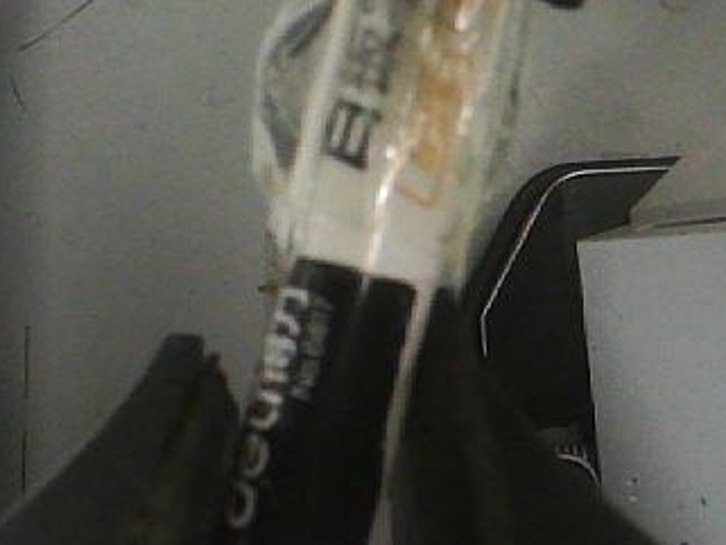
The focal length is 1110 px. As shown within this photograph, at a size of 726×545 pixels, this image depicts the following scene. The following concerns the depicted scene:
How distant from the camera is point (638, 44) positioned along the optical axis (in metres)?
1.097

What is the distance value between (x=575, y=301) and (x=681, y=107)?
28.3cm

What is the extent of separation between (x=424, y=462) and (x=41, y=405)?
3.259 ft

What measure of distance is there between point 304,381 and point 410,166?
0.075 ft

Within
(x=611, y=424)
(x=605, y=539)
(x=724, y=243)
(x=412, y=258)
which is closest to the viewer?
(x=605, y=539)

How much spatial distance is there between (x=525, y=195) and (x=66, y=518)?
0.962 m

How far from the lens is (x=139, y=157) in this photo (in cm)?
107.8

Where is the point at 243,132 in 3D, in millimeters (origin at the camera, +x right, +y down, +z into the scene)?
(-118, -138, 1083)

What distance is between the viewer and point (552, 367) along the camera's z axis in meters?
0.926

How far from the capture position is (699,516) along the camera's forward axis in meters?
0.719

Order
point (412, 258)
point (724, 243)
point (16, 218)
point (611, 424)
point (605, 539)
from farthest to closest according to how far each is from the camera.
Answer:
1. point (16, 218)
2. point (611, 424)
3. point (724, 243)
4. point (412, 258)
5. point (605, 539)

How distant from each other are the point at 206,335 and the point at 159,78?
0.857ft

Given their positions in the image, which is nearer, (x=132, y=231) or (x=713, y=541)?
(x=713, y=541)

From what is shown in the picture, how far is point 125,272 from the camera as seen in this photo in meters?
1.063

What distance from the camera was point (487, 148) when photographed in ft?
0.356

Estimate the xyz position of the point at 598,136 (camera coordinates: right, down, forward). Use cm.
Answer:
(22.9, -13.3, 108.5)

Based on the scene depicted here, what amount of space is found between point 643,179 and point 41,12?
0.609 m

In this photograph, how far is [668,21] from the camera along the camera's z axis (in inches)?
43.33

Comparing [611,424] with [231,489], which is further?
[611,424]

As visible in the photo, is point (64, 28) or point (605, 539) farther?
point (64, 28)

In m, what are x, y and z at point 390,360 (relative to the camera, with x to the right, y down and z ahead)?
(0.003, 0.008, 0.108)

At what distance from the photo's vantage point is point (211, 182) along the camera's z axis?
3.532 feet

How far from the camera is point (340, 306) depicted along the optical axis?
10.6 centimetres
